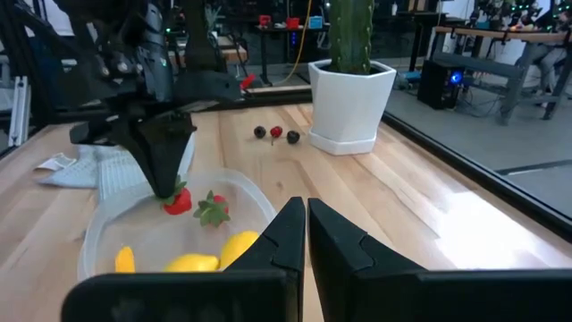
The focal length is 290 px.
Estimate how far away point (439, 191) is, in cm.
38.5
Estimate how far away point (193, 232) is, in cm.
31.9
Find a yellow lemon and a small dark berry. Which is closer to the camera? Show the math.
Yellow lemon: at (241, 241), depth ≈ 24.1 cm
Small dark berry: at (292, 137), depth ≈ 51.3 cm
Depths: 24.1 < 51.3
Closer: yellow lemon
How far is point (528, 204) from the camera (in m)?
0.334
